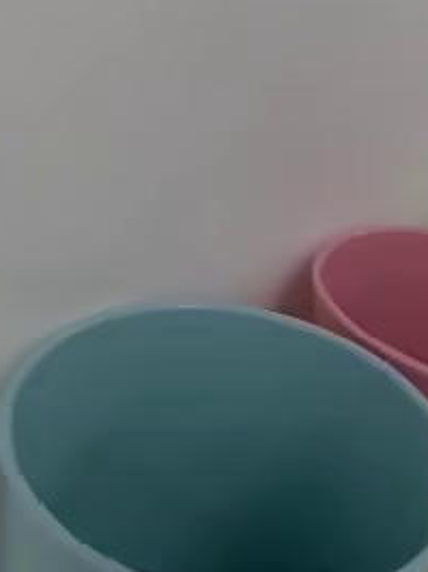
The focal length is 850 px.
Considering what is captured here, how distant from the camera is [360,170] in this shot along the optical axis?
0.474 meters

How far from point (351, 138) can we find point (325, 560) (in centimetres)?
20.8

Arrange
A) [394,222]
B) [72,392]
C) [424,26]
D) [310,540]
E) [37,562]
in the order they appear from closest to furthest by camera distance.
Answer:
[37,562] < [72,392] < [310,540] < [424,26] < [394,222]

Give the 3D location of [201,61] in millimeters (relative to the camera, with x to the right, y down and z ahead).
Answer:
(-6, -97, 354)

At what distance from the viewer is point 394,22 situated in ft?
1.447

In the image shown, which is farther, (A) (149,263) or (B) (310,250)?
(B) (310,250)

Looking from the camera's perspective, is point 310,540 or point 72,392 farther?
point 310,540

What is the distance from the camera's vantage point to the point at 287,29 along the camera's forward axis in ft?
1.257

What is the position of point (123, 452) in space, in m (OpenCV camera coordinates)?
(-0.041, 0.073, 0.397)

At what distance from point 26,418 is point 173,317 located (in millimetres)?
83

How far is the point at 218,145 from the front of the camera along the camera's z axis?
38.3cm

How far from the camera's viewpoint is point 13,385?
317 millimetres

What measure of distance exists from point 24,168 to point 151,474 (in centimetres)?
16.4

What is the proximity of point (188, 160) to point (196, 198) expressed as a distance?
2.1 centimetres

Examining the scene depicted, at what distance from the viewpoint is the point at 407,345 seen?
52.8cm

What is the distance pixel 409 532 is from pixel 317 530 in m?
0.070

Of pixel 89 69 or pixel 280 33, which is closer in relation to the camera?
pixel 89 69

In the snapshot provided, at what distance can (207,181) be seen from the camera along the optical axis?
0.389m

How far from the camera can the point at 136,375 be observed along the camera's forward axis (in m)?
0.383

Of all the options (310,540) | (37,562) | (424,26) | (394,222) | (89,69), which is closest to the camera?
(37,562)

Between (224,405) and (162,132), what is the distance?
0.129 metres

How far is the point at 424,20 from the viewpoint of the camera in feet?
1.509

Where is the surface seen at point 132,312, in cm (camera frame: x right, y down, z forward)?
(-3.5, 1.1, 37.3)
